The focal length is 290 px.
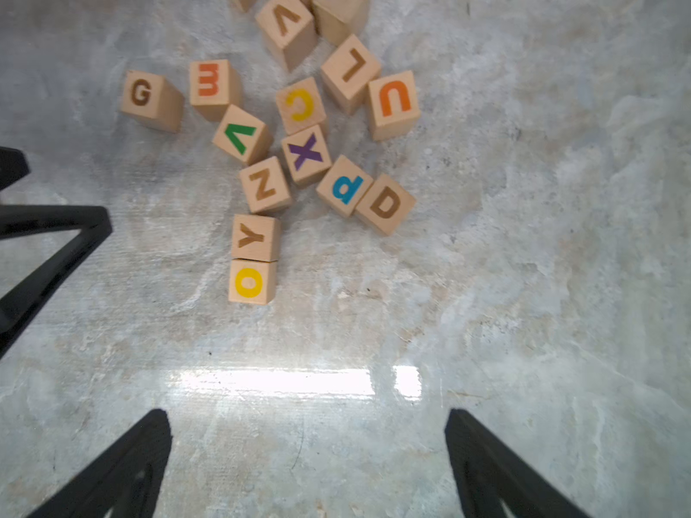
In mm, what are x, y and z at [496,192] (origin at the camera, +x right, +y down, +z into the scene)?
(113, -47, 234)

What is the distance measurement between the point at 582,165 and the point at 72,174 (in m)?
0.412

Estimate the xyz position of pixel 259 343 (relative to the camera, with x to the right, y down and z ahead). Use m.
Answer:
(-0.073, 0.066, 0.237)

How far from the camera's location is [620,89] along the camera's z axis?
231mm

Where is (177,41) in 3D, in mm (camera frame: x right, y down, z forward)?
(-140, -168, 226)

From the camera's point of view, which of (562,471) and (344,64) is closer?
(344,64)

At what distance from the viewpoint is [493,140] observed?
9.13 inches

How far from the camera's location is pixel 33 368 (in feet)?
0.776

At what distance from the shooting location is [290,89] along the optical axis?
199 mm

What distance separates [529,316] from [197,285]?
0.870 feet

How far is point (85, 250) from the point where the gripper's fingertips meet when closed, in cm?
14.4

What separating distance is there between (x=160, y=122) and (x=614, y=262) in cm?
35.3

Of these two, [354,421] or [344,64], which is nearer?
[344,64]

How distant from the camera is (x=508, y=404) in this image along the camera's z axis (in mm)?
240

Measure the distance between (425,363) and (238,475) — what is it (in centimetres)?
18.2

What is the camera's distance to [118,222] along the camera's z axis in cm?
23.2

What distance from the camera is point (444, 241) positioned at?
23.5 centimetres

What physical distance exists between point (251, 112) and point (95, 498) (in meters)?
0.236

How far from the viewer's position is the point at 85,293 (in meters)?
0.234

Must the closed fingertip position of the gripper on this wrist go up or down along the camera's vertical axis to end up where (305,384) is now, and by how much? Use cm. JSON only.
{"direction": "down", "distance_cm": 4.7}

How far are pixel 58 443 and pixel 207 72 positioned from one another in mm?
332

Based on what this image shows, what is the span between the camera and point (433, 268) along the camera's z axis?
0.236 metres

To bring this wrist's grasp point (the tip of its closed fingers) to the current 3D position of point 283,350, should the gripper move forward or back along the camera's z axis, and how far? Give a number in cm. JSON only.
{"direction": "forward", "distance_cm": 14.3}

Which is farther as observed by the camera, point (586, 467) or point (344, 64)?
point (586, 467)

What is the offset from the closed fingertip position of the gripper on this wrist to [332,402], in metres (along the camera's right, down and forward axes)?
(-0.003, 0.060, 0.145)
